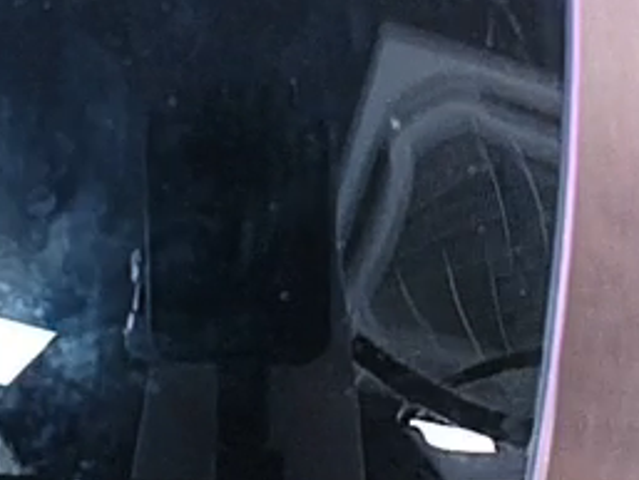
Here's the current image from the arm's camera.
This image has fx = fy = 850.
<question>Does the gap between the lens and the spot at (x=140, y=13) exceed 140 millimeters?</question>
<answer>no</answer>
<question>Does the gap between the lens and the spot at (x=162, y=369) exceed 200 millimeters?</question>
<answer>no</answer>
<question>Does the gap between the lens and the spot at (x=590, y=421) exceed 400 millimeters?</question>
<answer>no</answer>
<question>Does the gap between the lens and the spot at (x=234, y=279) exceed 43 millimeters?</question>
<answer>yes</answer>
